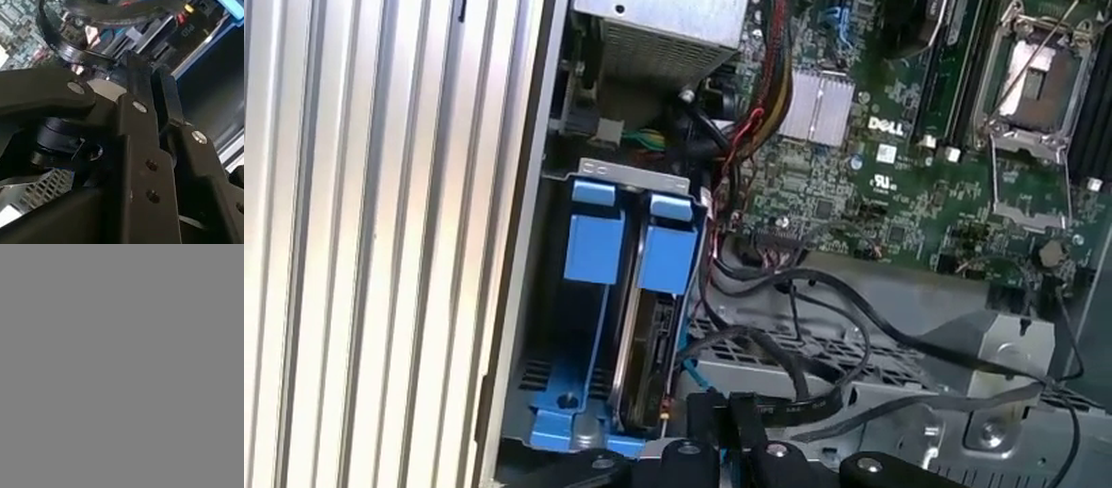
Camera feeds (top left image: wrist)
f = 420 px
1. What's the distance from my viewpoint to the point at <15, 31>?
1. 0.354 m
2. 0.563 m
1. 0.354 m
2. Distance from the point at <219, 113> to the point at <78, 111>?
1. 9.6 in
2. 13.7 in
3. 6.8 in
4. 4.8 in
3. 6.8 in
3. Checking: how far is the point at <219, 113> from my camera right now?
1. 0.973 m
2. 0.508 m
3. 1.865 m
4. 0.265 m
4. 0.265 m
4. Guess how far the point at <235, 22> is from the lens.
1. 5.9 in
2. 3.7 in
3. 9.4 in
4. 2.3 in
3. 9.4 in
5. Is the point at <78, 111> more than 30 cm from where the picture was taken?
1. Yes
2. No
2. No
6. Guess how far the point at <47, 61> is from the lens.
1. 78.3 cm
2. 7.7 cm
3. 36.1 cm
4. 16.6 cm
3. 36.1 cm
